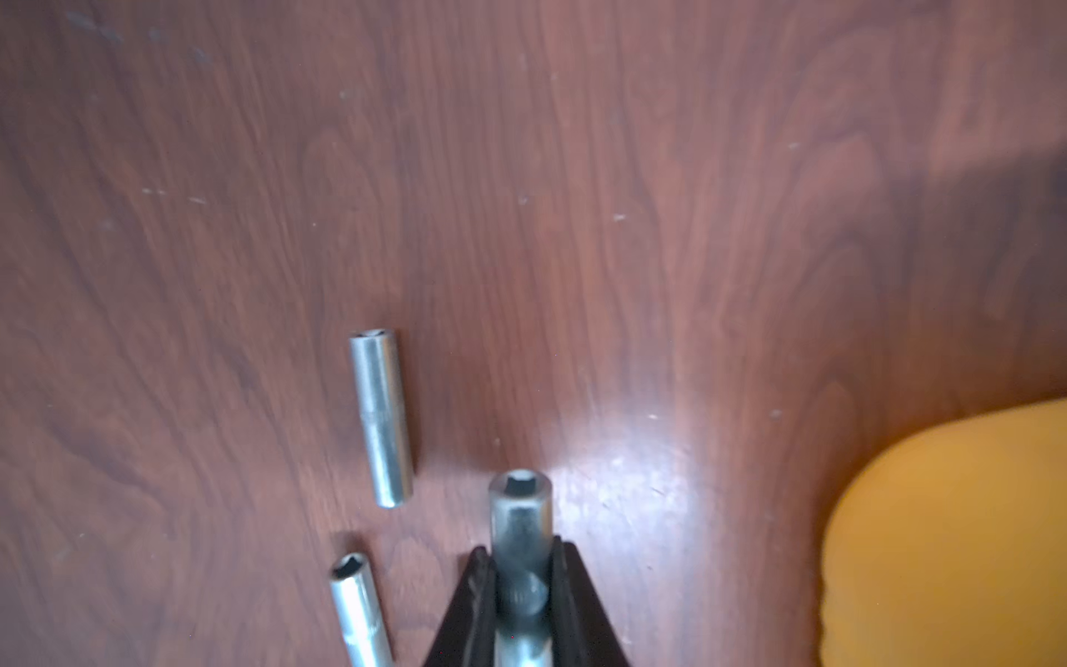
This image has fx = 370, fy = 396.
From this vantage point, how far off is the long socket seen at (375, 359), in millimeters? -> 103mm
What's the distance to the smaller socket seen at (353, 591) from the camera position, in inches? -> 4.7in
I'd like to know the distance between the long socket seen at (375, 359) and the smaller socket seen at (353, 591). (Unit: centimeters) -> 7.3cm
